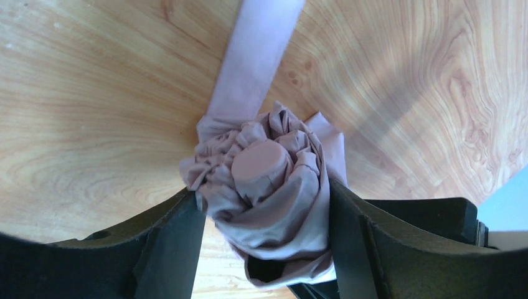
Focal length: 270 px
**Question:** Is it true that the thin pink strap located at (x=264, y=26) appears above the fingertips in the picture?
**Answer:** Yes.

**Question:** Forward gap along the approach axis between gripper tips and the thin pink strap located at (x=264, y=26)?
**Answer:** 4.3 centimeters along the approach axis.

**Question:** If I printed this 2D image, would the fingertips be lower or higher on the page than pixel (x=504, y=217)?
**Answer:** In the 2D image, the fingertips appear higher than pixel (x=504, y=217).

